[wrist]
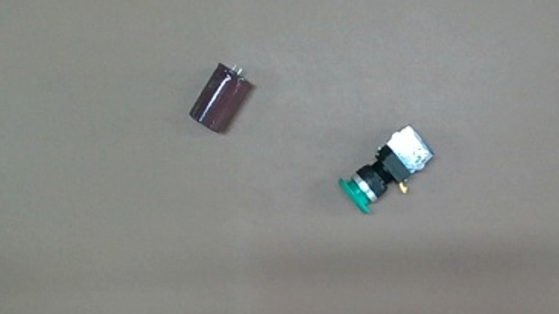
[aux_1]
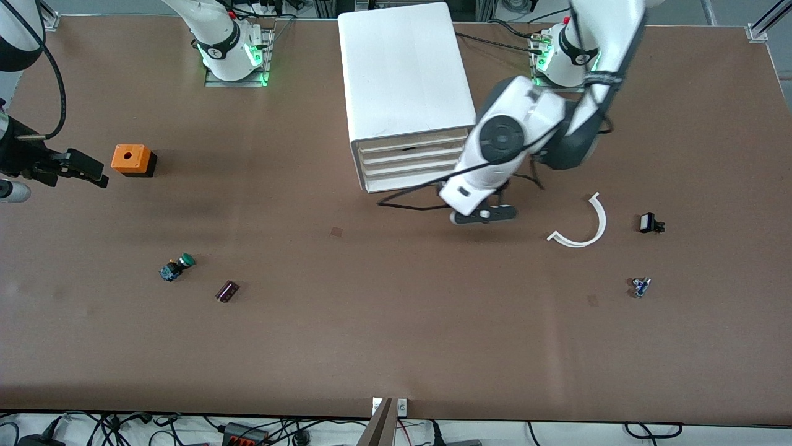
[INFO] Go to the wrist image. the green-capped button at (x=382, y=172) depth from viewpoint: 0.497 meters
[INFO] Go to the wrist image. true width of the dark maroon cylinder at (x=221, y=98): 0.033 meters
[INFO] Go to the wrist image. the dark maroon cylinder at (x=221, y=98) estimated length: 0.055 meters
